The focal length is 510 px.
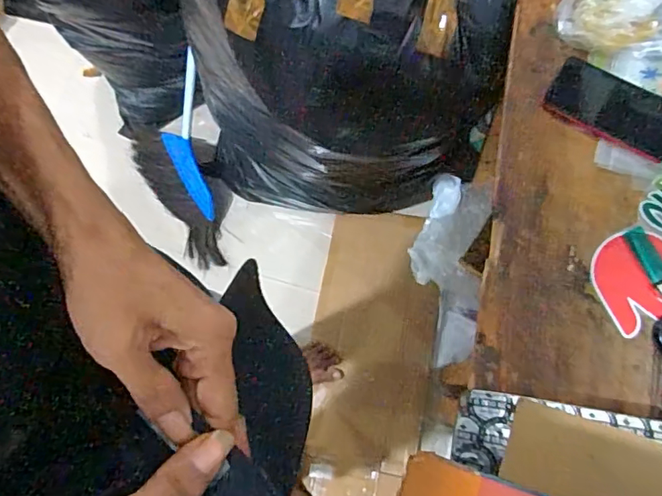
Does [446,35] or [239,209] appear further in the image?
[239,209]

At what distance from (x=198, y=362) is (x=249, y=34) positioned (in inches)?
22.95

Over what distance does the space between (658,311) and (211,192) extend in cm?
115.1

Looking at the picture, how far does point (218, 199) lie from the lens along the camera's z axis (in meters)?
1.43

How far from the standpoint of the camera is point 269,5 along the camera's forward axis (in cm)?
69.3

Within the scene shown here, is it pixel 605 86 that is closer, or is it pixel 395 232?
pixel 605 86

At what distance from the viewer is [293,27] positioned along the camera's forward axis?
704 millimetres

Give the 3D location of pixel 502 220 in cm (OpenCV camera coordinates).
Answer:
(19.3, -3.1, 56.4)

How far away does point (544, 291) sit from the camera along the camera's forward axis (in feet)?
1.80

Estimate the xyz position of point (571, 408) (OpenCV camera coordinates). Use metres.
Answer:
(0.226, 0.151, 0.466)

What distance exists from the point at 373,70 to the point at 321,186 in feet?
1.46

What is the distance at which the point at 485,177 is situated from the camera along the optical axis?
3.714 ft

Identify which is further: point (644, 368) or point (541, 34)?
point (541, 34)

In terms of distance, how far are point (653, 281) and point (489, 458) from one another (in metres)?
0.26

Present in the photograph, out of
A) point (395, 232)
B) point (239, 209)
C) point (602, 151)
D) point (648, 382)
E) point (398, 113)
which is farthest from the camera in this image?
point (239, 209)

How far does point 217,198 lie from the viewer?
4.700ft

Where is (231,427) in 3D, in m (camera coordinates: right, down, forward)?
(-0.051, 0.092, 0.268)

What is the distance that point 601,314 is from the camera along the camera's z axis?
53.3 centimetres

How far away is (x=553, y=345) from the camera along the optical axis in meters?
0.54

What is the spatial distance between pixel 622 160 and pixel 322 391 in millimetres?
890

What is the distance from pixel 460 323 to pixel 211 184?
75.5cm

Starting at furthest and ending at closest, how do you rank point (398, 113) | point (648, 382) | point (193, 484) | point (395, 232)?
1. point (395, 232)
2. point (398, 113)
3. point (648, 382)
4. point (193, 484)

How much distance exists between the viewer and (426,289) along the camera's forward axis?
125.9cm
